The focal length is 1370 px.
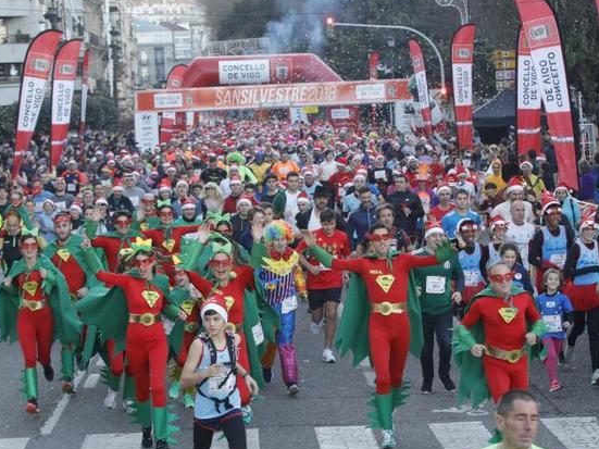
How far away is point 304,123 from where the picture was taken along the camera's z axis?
64771 millimetres

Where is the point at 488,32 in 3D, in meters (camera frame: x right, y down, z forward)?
(6.96, -7.08, 50.18)

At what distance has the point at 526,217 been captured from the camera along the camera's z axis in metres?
15.2

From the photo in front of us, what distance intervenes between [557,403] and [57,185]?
37.9ft

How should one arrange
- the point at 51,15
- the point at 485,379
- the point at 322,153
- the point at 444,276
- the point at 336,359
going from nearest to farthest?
the point at 485,379
the point at 444,276
the point at 336,359
the point at 322,153
the point at 51,15

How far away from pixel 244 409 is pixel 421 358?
385 centimetres

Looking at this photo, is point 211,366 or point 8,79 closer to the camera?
point 211,366

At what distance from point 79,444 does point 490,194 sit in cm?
971

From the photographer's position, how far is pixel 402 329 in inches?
428

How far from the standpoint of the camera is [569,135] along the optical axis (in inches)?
718

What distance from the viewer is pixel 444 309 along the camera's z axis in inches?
500

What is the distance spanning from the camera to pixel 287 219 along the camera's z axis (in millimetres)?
18878

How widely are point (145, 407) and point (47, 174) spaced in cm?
1607

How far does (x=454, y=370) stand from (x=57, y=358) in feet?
15.0

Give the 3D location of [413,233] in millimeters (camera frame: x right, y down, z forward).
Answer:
(1497, 114, 17924)

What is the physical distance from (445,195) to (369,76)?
55456 mm

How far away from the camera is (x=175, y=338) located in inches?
463

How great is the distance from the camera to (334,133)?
51802 mm

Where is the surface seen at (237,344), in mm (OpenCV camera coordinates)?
(-429, 829, 9498)

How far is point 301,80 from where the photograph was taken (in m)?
55.7

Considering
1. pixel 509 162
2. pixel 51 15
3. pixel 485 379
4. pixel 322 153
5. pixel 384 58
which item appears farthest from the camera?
pixel 384 58

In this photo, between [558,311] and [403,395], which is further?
[558,311]

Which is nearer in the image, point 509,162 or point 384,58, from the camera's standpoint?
point 509,162
